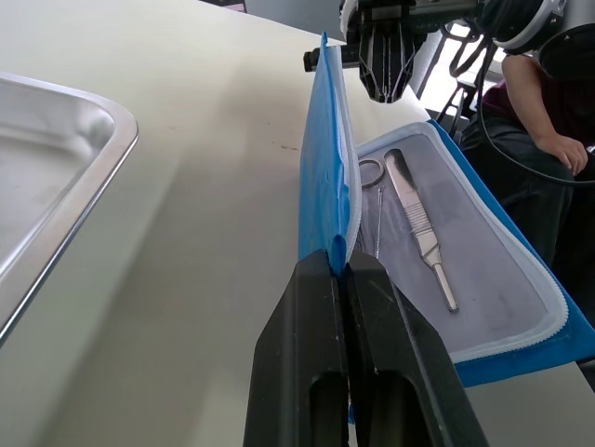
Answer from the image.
1. How far away does the spot at [465, 302] sit from the point where this was shot? Use a full sentence.
From where the picture was taken, the spot at [465, 302] is about 13.8 centimetres away.
2. Check if the spot at [186, 342] is closer to camera than the spot at [426, 325].
no
3. I want to know how far the spot at [457, 160] is from the camera. Use a full sentence.
In camera coordinates, the spot at [457, 160] has a depth of 18.6 centimetres.
4. What depth would a depth sensor at the camera report for the spot at [281, 222]? Tell me briefly.
The depth at the spot at [281, 222] is 20.9 centimetres.
